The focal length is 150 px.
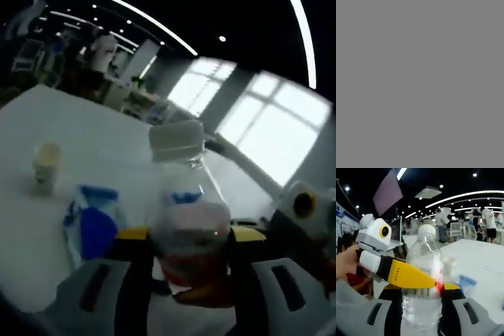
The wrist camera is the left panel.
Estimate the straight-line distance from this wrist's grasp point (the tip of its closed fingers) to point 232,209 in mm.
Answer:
627

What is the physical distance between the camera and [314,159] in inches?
53.16

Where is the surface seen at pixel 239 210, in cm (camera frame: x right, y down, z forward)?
(36.2, 22.4, 68.5)

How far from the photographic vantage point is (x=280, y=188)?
69.46 inches

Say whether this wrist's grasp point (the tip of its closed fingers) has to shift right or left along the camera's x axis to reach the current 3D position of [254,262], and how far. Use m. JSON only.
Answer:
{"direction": "right", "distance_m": 0.026}

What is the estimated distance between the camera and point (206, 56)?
3.330 m

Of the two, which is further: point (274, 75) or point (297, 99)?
point (274, 75)

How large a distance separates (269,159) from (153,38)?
538.9 centimetres

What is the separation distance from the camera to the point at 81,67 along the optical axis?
172.2cm

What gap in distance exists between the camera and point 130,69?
437.6 centimetres

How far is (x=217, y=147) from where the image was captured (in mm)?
2649

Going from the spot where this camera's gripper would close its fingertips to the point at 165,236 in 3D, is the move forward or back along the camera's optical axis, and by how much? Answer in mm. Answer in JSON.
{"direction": "back", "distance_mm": 40}

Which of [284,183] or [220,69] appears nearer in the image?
[284,183]

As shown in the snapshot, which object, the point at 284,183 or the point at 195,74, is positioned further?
the point at 195,74

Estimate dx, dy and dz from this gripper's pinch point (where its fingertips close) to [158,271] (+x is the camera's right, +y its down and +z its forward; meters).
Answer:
(-0.043, 0.154, 0.116)

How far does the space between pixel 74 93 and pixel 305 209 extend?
2.764 metres

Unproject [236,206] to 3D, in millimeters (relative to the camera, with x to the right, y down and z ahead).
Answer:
(352, 208, 703)

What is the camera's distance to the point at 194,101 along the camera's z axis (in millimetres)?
3453

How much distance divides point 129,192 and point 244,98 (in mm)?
2923

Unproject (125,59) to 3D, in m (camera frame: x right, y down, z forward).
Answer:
(-1.767, -4.027, 4.346)

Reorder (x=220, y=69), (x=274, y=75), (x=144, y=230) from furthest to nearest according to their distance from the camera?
(x=220, y=69) → (x=274, y=75) → (x=144, y=230)

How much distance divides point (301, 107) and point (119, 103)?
11.350 ft

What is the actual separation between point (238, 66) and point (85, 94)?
322.3 centimetres

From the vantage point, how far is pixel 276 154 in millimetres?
1876

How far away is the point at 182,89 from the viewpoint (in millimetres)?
3864

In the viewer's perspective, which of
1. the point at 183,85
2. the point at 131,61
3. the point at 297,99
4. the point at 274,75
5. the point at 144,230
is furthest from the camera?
the point at 131,61

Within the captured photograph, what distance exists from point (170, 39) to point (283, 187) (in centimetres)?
532.5
